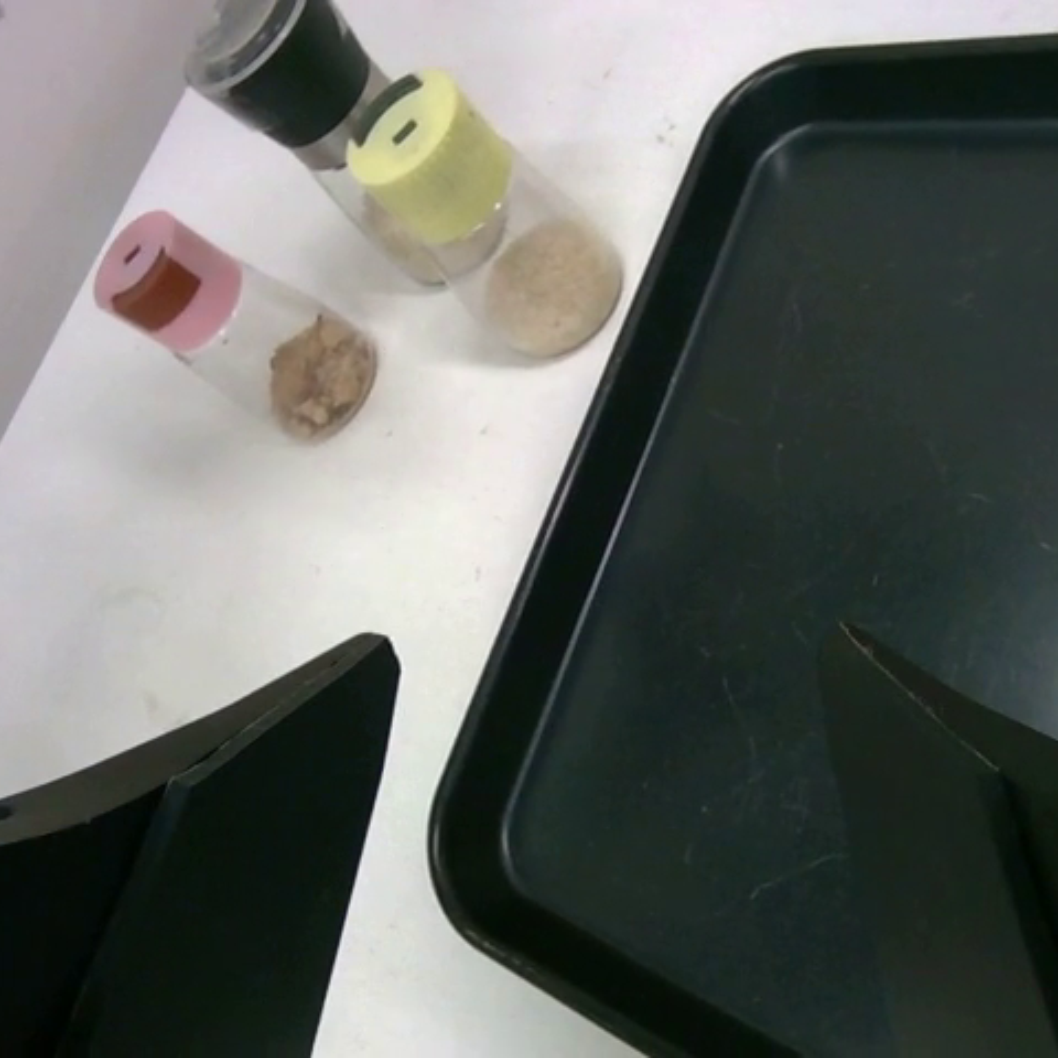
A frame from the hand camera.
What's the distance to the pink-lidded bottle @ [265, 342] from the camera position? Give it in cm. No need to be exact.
37
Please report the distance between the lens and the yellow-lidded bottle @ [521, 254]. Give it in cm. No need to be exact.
32
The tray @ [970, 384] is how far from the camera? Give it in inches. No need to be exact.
11
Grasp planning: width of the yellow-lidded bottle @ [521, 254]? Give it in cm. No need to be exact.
5
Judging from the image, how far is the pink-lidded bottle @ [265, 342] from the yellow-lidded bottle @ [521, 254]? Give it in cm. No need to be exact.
13
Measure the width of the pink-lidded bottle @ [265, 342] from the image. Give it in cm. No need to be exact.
5
